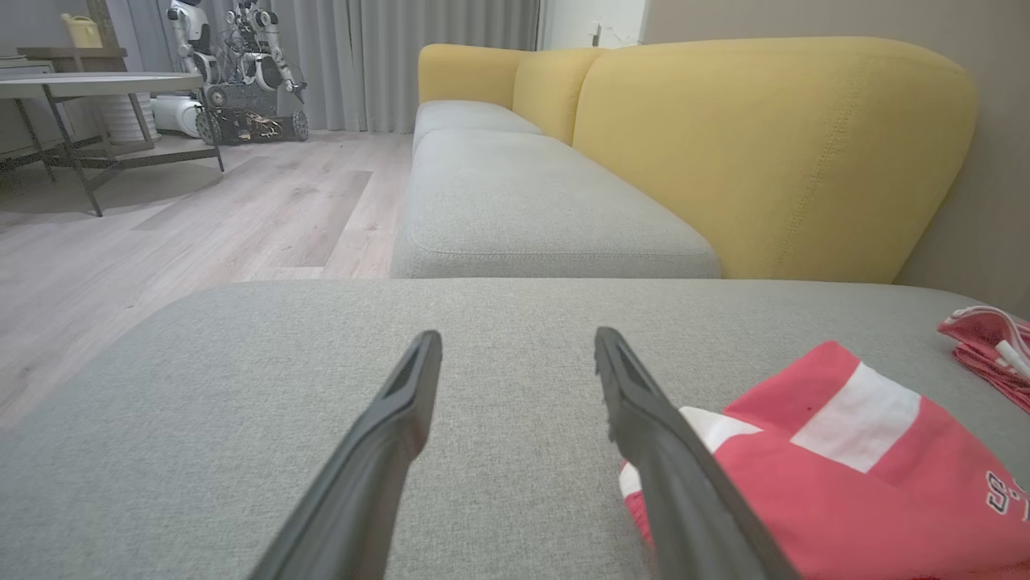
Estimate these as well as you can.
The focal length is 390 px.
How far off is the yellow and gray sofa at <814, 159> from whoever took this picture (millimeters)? 572
